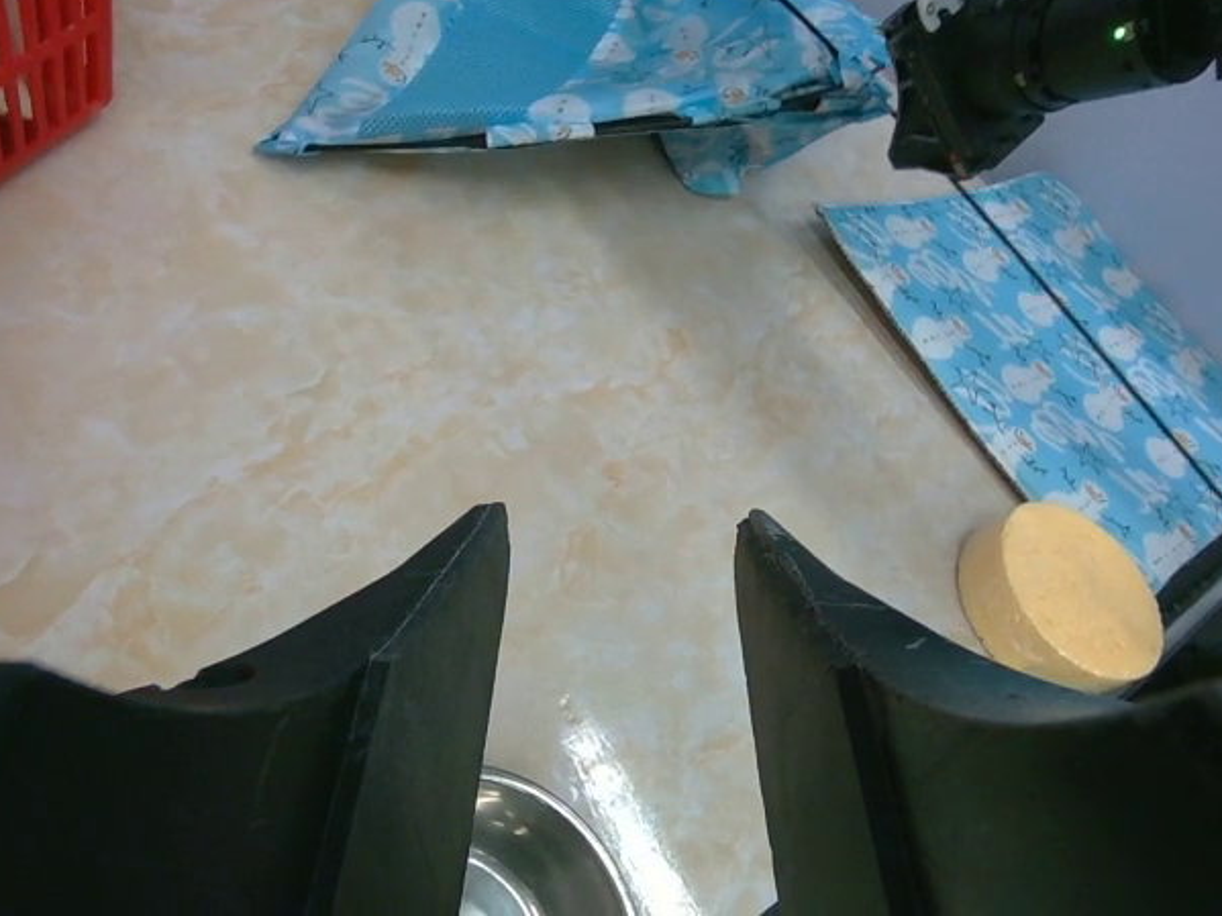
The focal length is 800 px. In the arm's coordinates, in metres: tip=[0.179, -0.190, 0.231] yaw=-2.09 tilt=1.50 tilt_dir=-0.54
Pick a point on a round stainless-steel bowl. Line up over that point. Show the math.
Round stainless-steel bowl: at (535, 863)
Going straight down, the gripper lands at: (441, 780)
Error right in the image ≈ 0.036 m
Error up in the image ≈ -0.031 m
Image right, in the arm's axes = (cos(yaw), sin(yaw)) = (cos(-2.09), sin(-2.09)) = (-0.496, -0.868)
Image up, in the arm's axes = (-sin(yaw), cos(yaw)) = (0.868, -0.496)
Move = error right × image right + error up × image up = 0.036 × (-0.496, -0.868) + (-0.031) × (0.868, -0.496) = (-0.045, -0.016) m
Goal = tip + move = (0.179, -0.190) + (-0.045, -0.016) = (0.134, -0.206) m
Length of the move = √((-0.045)² + (-0.016)²) = 0.048 m
Lined up already (within 0.02 m)? 0.048 ≥ 0.02, so no
